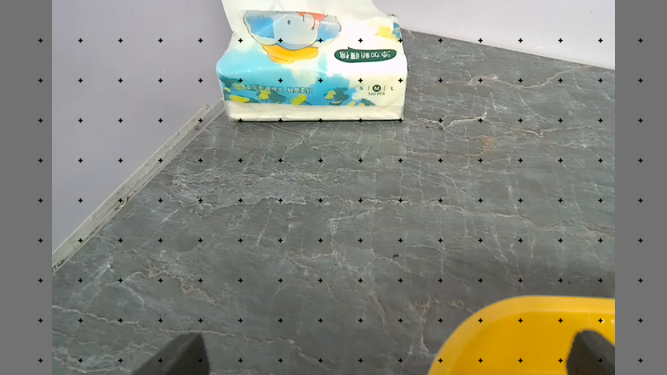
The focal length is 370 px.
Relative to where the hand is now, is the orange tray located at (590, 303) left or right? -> Right, that's it.
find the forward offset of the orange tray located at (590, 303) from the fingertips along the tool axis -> About 3.7 cm, forward only.
